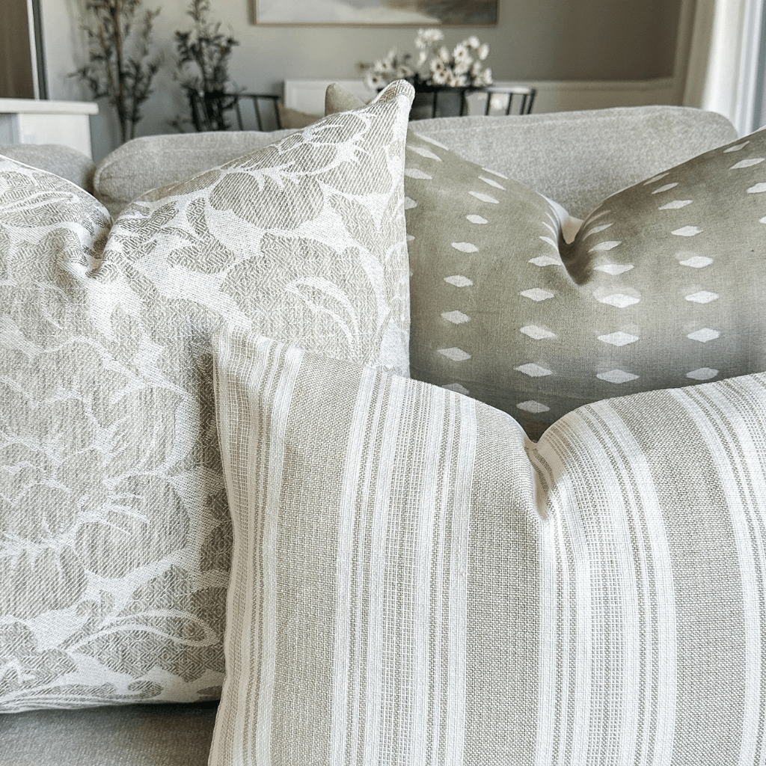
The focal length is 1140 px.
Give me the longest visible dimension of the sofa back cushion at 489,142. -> 0.73 meters
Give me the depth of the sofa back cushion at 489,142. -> 1.32 meters
